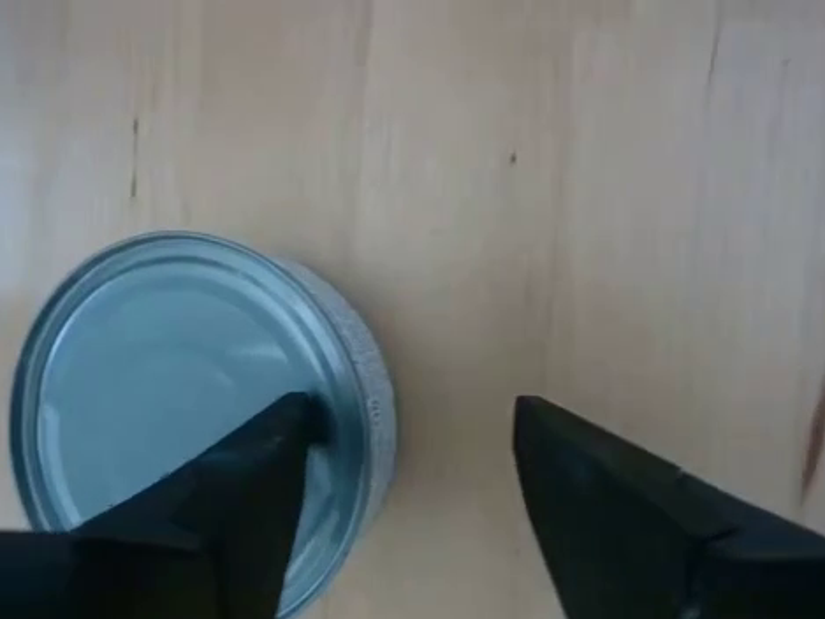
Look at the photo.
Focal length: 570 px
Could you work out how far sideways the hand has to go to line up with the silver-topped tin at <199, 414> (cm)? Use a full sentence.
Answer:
The horizontal offset in the image from the tool tip to the silver-topped tin at <199, 414> is 3.8 cm left.
